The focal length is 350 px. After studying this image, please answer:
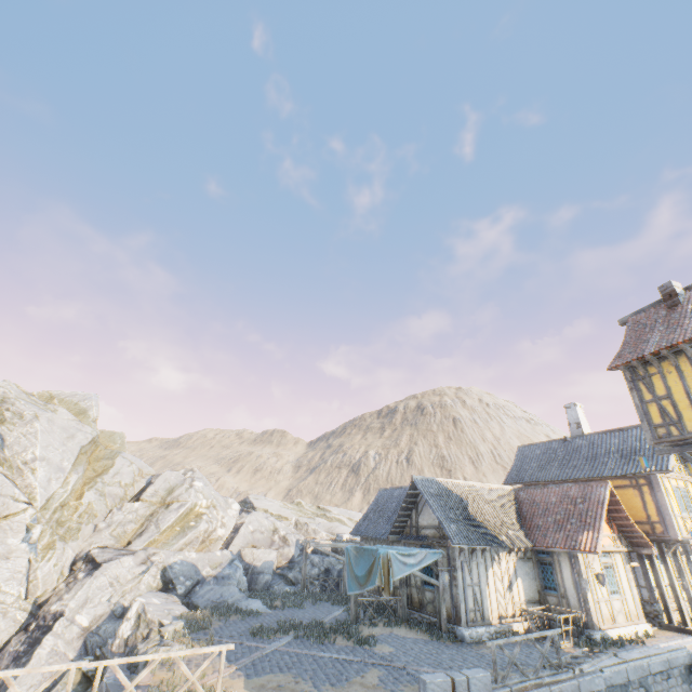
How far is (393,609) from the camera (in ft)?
57.9

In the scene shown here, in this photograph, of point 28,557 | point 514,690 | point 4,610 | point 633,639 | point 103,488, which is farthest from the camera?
point 103,488

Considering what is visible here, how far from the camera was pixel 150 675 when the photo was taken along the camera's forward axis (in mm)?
9836

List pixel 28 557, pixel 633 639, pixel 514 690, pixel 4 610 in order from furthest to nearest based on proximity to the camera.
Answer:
pixel 28 557 → pixel 4 610 → pixel 633 639 → pixel 514 690

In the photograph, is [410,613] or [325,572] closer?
[410,613]

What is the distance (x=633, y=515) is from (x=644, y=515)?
0.55 meters

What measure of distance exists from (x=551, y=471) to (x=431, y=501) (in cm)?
1108

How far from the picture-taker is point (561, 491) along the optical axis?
1872 centimetres

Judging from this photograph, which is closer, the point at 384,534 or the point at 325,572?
the point at 384,534

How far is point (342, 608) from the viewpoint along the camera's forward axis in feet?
60.6

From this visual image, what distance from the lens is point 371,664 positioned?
37.3 feet

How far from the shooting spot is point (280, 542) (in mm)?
26547

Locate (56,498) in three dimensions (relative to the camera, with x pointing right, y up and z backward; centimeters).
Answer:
(-1690, -894, -2022)

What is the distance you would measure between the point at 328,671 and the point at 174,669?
4495 millimetres

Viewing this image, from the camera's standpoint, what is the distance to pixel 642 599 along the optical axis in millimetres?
17875

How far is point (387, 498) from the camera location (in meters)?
23.8

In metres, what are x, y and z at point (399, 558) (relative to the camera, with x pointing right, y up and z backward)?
(2.26, -8.96, -14.59)

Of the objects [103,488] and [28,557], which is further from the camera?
[103,488]

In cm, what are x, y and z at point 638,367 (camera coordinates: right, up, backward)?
(1101, -79, -1302)

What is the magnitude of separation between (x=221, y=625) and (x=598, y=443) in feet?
76.9

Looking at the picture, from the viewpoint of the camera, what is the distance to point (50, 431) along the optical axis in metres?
22.2

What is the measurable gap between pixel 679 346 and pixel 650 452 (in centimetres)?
1096

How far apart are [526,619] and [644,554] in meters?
8.32
